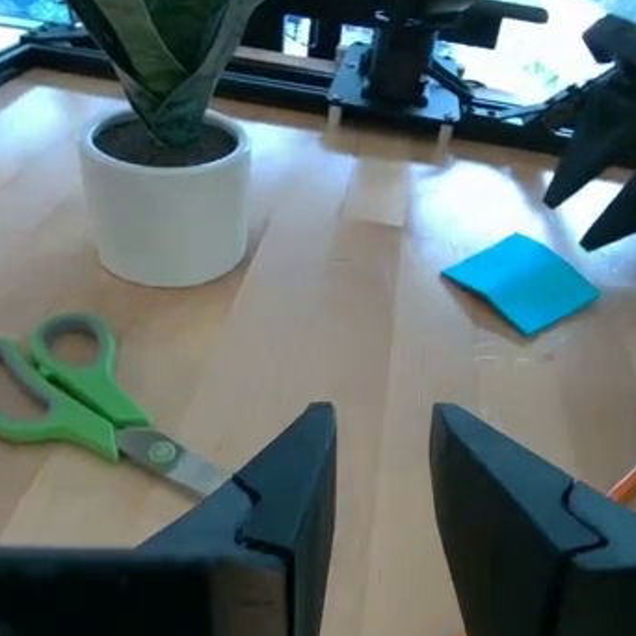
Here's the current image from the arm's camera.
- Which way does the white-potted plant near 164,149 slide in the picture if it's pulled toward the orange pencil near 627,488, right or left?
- Right
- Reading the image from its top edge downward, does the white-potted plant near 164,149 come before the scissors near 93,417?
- Yes
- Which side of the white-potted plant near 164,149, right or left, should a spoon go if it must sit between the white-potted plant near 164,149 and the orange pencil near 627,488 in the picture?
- Right
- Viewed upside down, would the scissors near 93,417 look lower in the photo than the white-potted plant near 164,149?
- No
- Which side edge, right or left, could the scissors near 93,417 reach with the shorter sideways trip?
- Left
